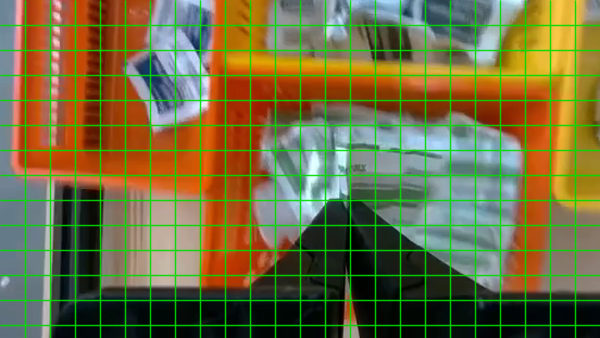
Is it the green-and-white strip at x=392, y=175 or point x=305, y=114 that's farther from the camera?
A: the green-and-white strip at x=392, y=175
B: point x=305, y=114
B

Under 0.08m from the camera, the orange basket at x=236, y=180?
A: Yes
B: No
B

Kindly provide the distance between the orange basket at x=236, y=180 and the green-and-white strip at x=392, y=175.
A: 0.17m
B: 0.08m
B

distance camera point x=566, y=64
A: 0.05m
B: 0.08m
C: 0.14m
C

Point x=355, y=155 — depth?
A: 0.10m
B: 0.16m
B

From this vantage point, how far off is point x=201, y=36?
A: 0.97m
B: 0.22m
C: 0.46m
B

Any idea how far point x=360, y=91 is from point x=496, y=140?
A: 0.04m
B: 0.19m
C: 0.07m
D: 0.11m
C

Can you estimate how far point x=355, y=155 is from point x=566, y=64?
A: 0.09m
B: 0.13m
A

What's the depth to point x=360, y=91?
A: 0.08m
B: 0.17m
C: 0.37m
B

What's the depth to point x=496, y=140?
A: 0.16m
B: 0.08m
A

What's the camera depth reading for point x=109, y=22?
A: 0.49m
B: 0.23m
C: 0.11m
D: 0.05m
B

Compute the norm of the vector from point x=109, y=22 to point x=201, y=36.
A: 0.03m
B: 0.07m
B

